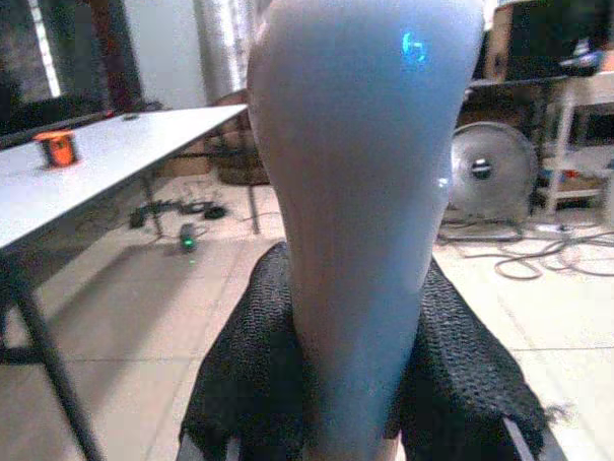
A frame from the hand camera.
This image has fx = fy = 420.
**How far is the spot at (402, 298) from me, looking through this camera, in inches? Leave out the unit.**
2.2

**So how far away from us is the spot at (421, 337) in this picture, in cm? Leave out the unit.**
6.4

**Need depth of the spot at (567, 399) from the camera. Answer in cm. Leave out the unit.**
104.1

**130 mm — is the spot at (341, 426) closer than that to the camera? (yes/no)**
Yes.

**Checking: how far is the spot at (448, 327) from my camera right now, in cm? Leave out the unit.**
6.3

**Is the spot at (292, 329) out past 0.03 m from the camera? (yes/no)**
Yes.

